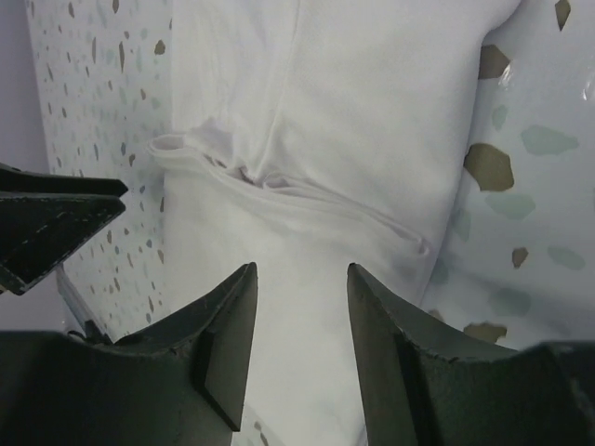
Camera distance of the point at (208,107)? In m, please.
About 0.25 metres.
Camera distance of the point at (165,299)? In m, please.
About 0.38 metres.
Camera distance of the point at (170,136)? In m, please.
About 0.29 metres.
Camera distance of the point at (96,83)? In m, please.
About 0.40 metres.
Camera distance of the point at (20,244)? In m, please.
About 0.24 metres.
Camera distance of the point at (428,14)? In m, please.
About 0.14 metres.
